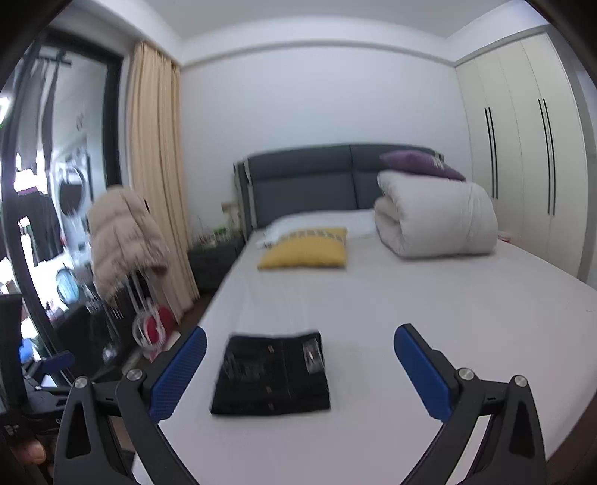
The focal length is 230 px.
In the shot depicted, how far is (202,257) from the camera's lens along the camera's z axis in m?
2.051

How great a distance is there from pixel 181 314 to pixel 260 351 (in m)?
1.732

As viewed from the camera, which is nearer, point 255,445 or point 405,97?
point 255,445

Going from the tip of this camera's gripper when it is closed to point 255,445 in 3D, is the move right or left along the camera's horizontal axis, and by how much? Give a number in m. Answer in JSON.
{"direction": "left", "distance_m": 0.085}

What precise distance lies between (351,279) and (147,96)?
206.9 cm

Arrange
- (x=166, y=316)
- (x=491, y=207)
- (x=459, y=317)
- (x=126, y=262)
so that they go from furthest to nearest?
(x=166, y=316)
(x=126, y=262)
(x=491, y=207)
(x=459, y=317)

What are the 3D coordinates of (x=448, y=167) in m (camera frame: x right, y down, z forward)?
(0.912, -0.564, 1.095)

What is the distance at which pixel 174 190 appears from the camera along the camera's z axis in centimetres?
185.2

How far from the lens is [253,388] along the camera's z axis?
0.425 meters

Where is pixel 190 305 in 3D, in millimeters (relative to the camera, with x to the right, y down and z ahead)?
(-1076, 454, 2061)

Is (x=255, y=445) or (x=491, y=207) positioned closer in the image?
(x=255, y=445)

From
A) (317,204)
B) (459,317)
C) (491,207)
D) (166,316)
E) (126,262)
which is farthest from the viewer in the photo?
(317,204)

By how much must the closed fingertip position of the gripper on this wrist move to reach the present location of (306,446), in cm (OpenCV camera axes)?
(1.4, 30.6, 18.8)

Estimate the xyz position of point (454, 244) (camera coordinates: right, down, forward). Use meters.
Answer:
(0.797, -0.080, 0.977)

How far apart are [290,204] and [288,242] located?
1.004m

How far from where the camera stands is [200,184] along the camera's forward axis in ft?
6.894

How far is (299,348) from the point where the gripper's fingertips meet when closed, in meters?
0.461

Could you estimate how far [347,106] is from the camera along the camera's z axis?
6.016 ft

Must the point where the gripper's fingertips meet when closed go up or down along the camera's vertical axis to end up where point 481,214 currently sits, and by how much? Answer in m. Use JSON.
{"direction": "up", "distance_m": 0.275}

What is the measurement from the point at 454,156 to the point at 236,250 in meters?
2.540

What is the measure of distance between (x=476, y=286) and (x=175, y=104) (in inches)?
105.69

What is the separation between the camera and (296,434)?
345 mm

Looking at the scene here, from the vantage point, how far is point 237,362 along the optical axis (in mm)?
507

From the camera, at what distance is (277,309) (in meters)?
0.785

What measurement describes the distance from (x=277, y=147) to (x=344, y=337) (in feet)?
6.325

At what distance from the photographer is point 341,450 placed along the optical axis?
298 mm

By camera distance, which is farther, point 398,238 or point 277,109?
point 277,109
